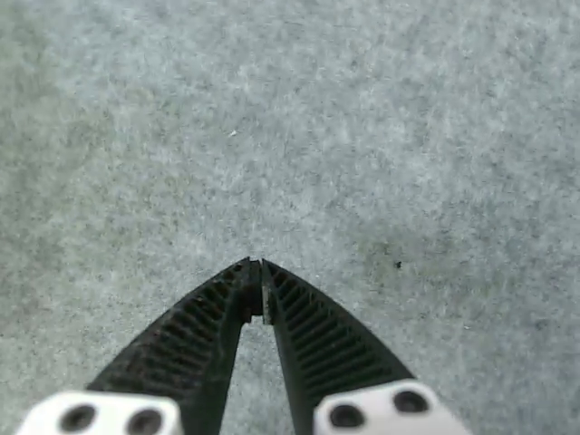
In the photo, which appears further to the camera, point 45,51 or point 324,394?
point 45,51

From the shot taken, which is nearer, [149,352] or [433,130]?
[149,352]

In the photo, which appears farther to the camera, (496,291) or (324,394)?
(496,291)

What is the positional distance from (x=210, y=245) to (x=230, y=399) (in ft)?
0.244

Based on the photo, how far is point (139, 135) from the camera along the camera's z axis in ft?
0.649

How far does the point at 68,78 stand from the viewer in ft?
0.650

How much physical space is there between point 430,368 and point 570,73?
15.6cm

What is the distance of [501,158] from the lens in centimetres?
19.8

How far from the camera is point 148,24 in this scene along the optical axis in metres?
0.199

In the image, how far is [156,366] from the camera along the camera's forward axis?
0.286 ft

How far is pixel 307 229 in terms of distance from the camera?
198mm

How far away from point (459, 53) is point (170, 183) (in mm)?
152

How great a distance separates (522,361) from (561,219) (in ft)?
0.230

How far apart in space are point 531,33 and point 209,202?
0.572 feet

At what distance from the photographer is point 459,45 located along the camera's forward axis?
0.650 feet

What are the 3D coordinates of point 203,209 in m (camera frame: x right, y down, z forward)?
(-0.039, -0.002, 0.197)

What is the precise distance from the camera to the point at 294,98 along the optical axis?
199 mm

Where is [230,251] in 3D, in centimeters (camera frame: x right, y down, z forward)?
(-2.6, 1.8, 19.7)

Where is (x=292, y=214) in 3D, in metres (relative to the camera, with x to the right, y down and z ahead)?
(0.004, 0.001, 0.198)

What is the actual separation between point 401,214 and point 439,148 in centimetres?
3.7

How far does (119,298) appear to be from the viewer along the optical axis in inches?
7.80
